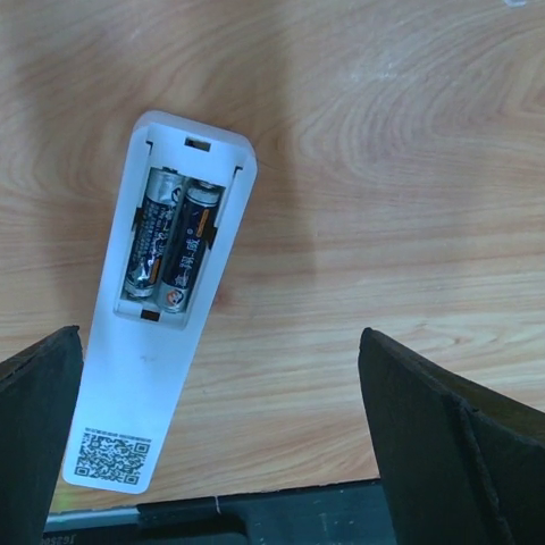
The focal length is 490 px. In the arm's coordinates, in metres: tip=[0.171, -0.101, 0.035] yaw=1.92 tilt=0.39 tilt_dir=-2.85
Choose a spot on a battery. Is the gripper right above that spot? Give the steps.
Battery: pixel (164, 190)
Spot straight below the gripper: (218, 284)
Offset right in the picture ≈ -0.016 m
Offset up in the picture ≈ 0.042 m
Picture right, in the arm's axes = (cos(yaw), sin(yaw)) = (cos(1.92), sin(1.92)) = (-0.342, 0.940)
Picture up, in the arm's axes = (-sin(yaw), cos(yaw)) = (-0.940, -0.342)
Move = offset right · picture right + offset up · picture up = -0.016 · (-0.342, 0.940) + 0.042 · (-0.940, -0.342) = (-0.034, -0.029) m
Goal = tip + move = (0.171, -0.101) + (-0.034, -0.029) = (0.137, -0.130) m
Distance to move = √((-0.034)² + (-0.029)²) = 0.045 m
Lined up (within 0.02 m)? 0.045 ≥ 0.02, so no
